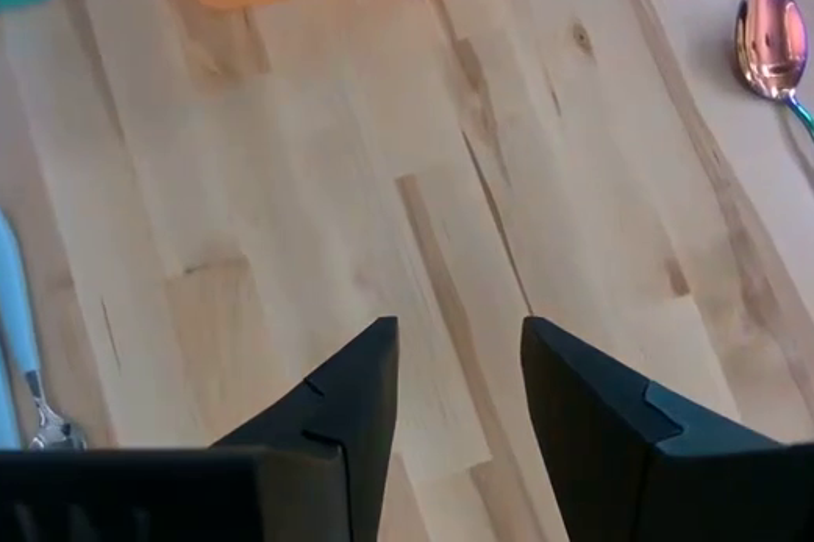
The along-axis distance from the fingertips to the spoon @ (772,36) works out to 204 mm.
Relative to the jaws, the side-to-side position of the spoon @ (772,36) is 177 mm to the right.
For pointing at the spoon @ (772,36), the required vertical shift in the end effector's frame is up.
